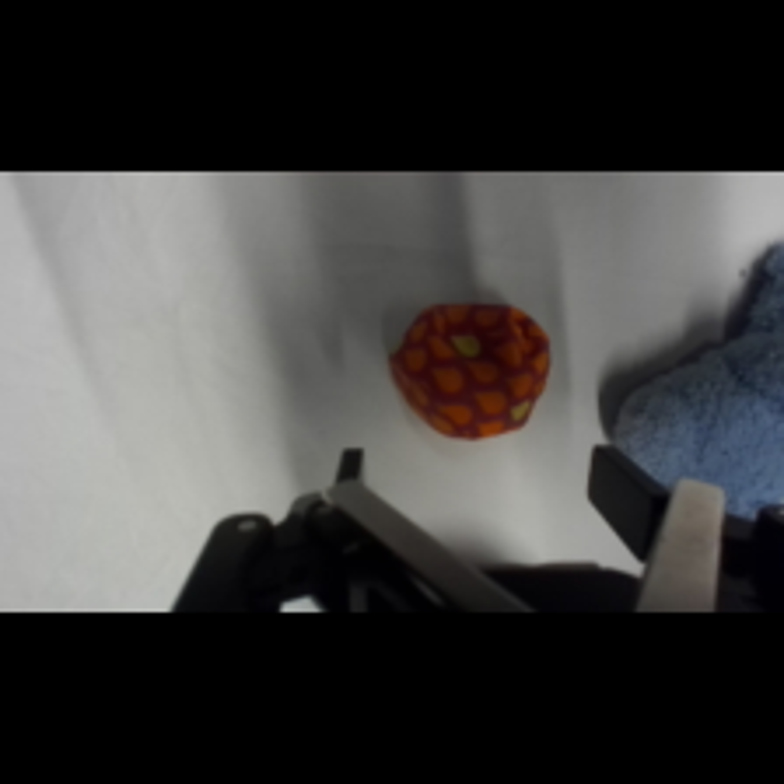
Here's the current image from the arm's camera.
Query: From this photo, how wide is the ball @ (470, 369) in centimeters? Format: JSON
Result: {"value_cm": 6.6}
